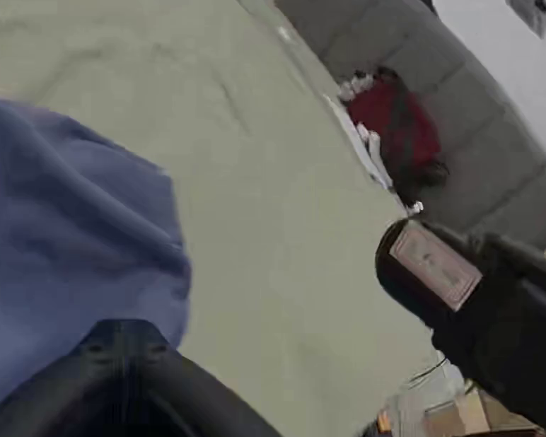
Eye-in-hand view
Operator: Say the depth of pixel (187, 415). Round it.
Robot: 8 cm or so.
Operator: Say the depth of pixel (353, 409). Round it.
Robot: 32 cm or so.
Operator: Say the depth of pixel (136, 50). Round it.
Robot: 34 cm or so.
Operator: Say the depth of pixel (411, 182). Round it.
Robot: 89 cm or so.
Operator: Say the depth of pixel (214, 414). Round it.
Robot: 8 cm or so.
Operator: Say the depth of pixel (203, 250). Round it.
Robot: 26 cm or so.
